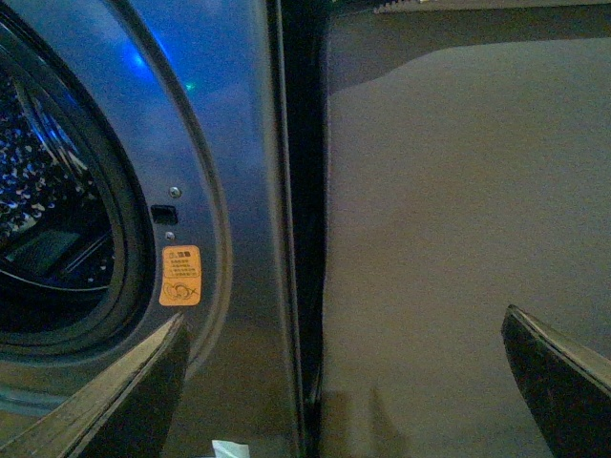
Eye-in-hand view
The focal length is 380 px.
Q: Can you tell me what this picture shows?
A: It shows the front of a metallic machine with a round door, like a front-loading washer, on the left beside a plain grey-brown panel, with gripper fingers reaching in from the lower corners.
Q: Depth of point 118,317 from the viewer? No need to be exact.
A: Point 118,317 sits 35cm from the camera.
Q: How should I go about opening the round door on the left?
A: Make sure the machine has stopped, then pull the door open gently without forcing it.
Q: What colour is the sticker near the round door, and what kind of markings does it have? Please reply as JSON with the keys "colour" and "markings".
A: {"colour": "orange", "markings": "small printed text and a line drawing"}
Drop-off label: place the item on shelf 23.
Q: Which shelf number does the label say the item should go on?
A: The label says the item should go on shelf 23.
